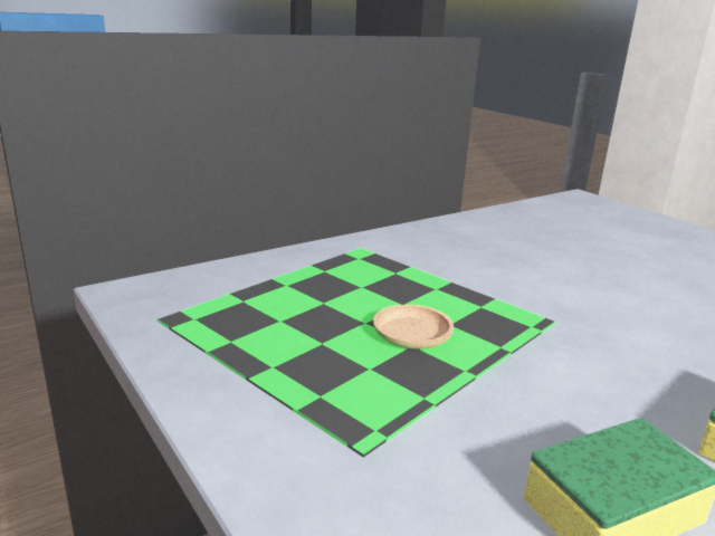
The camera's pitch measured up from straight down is 67 degrees.
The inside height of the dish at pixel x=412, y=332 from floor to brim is 0.9 centimetres.
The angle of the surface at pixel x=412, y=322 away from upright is 88 degrees.
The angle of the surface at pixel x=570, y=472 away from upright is 90 degrees.
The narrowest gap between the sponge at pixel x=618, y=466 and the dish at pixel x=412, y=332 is 15.6 centimetres.
